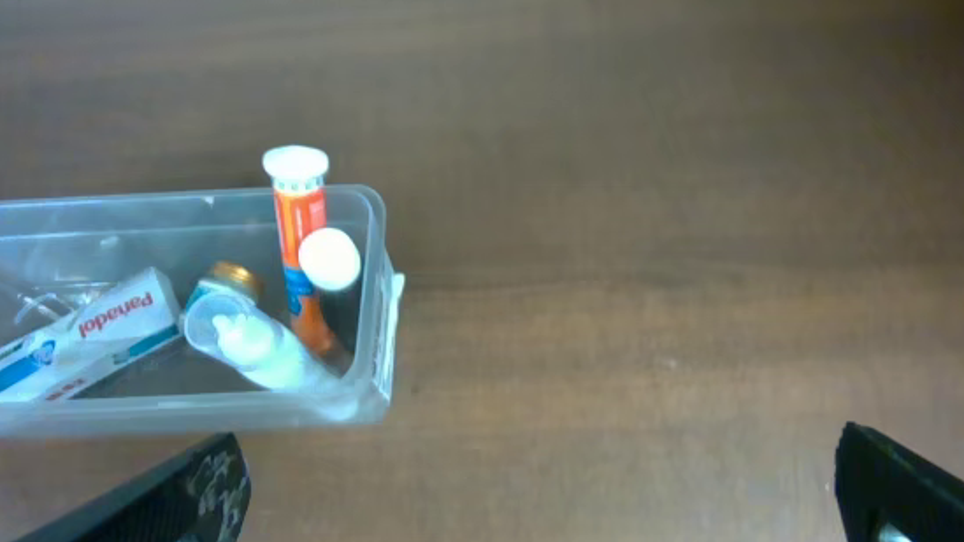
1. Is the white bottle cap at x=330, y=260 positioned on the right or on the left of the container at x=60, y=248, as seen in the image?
Right.
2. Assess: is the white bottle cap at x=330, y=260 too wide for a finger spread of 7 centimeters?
No.
